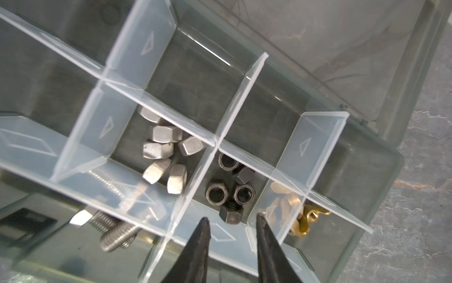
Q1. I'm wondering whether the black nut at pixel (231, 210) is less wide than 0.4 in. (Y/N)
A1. N.

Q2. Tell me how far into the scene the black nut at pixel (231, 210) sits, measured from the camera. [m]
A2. Around 0.149 m.

